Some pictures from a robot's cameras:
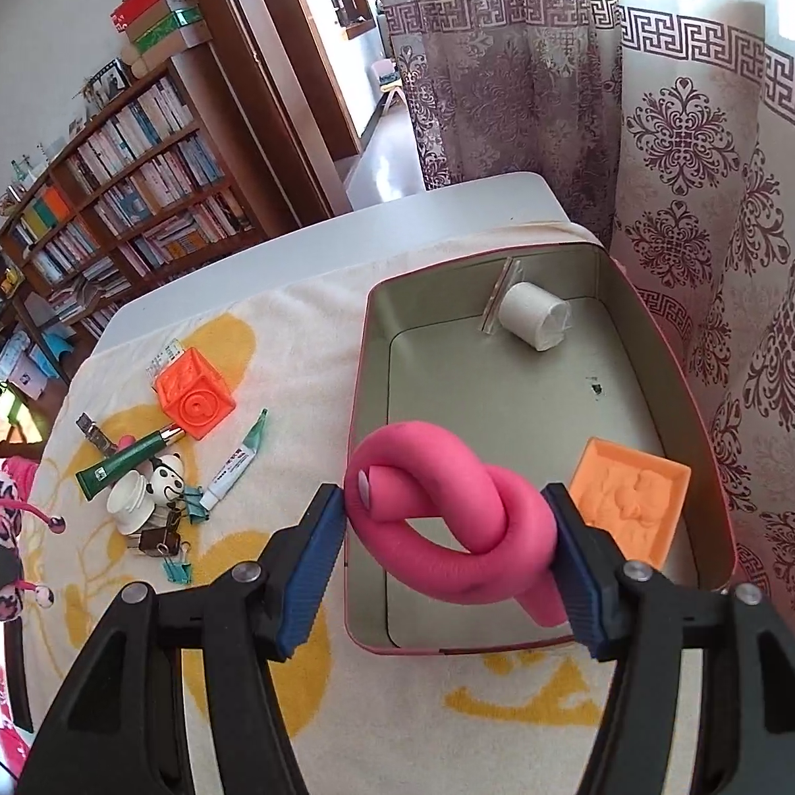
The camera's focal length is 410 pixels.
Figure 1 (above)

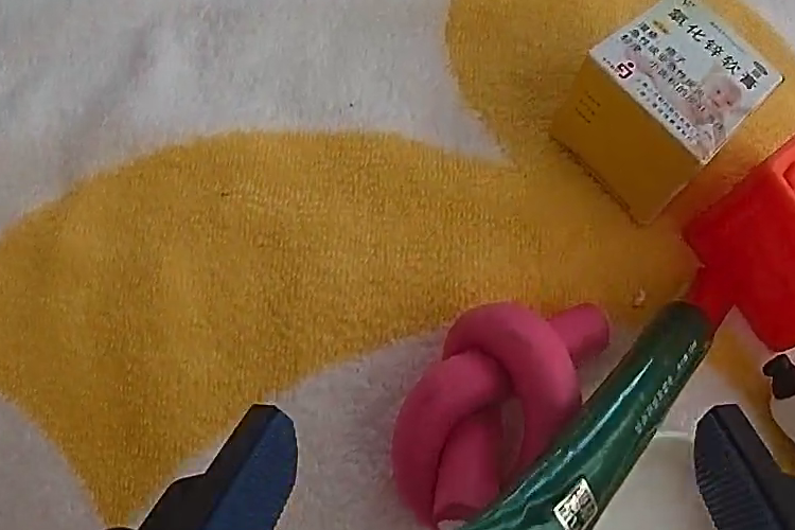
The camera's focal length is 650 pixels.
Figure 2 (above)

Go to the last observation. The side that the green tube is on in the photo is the right.
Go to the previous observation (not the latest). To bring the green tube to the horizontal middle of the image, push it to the right.
